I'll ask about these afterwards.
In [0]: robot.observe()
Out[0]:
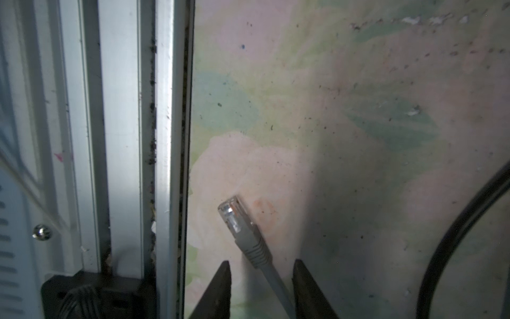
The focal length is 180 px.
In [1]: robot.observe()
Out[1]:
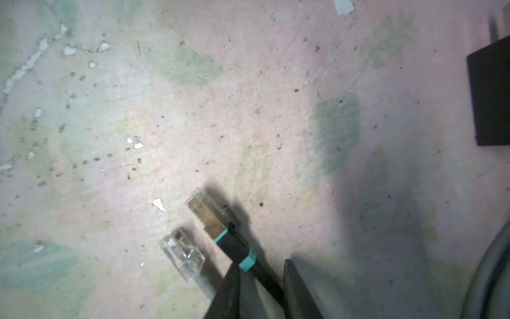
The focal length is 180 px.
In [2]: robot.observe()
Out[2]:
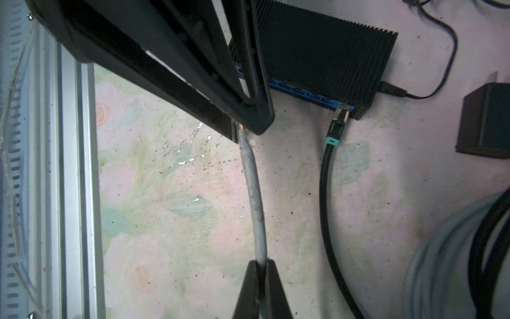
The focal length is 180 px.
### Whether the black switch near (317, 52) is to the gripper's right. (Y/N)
Y.

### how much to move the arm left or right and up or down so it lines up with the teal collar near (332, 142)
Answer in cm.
6.8cm right / 3.3cm up.

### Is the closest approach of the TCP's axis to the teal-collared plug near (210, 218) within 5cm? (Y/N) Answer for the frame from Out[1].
Y.

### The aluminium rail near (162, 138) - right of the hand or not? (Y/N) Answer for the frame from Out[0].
N.

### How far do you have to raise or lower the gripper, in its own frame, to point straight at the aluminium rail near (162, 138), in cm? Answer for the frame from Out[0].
5.4cm up.

